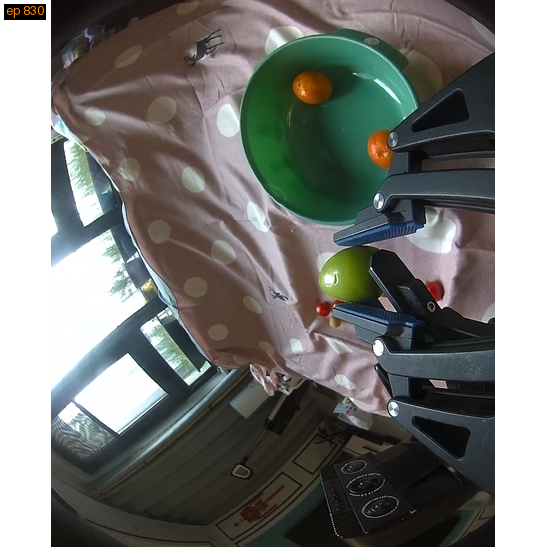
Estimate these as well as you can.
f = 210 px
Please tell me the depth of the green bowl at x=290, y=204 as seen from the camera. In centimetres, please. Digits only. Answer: 23.9
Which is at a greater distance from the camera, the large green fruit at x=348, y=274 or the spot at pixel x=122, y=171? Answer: spot at pixel x=122, y=171
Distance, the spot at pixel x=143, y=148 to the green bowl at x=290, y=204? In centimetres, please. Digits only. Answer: 42.8
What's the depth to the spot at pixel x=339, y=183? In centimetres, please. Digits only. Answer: 24.6
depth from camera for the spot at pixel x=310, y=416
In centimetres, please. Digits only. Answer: 188.2
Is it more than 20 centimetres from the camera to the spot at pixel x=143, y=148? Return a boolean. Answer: True
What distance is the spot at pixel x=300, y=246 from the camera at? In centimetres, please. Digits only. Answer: 36.0
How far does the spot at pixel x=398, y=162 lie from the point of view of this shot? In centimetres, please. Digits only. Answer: 6.7
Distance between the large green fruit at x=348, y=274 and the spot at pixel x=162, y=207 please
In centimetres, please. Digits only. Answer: 52.7
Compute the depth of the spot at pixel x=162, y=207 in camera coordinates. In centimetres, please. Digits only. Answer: 46.1
